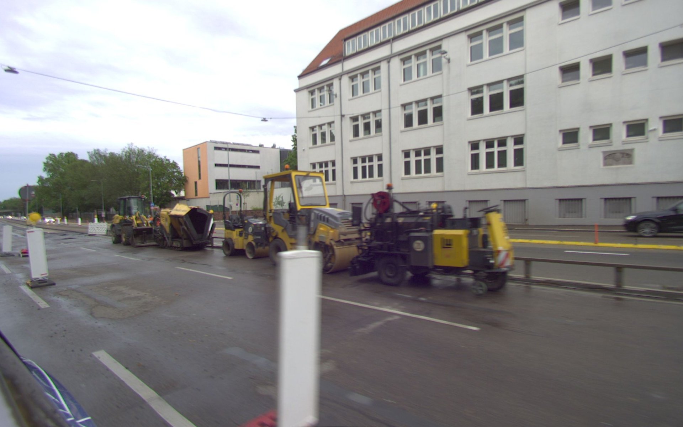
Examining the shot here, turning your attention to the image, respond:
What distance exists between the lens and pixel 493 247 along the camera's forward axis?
20.9 ft

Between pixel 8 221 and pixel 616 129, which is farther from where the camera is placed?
pixel 616 129

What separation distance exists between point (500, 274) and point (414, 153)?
23720 mm

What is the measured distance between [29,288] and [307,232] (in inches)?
248

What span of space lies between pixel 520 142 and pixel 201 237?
20.5 meters

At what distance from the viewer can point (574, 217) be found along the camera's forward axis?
2148cm

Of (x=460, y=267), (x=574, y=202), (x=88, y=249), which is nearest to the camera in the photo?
(x=460, y=267)

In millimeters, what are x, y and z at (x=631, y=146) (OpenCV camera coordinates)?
(16130, -3500, 19389)

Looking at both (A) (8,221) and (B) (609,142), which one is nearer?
(A) (8,221)

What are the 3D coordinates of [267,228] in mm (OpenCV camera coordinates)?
(-2025, 468, 10477)

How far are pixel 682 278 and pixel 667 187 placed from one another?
15694mm

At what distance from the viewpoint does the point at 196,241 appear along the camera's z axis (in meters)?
15.0

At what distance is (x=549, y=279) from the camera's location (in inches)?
279

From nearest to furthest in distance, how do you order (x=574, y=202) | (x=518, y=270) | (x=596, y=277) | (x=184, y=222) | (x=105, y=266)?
1. (x=518, y=270)
2. (x=596, y=277)
3. (x=105, y=266)
4. (x=184, y=222)
5. (x=574, y=202)

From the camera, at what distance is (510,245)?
20.6 feet

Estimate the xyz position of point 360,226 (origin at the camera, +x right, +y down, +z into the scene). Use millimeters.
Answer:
(539, 308, 7956)

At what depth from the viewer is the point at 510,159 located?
23810mm

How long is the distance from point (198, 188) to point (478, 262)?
70030mm

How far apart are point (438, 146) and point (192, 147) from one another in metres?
57.2

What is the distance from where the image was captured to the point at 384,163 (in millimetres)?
30681

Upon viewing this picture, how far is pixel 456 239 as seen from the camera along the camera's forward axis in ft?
21.4

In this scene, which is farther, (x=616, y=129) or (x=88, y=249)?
(x=616, y=129)

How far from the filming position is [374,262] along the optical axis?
7.59m
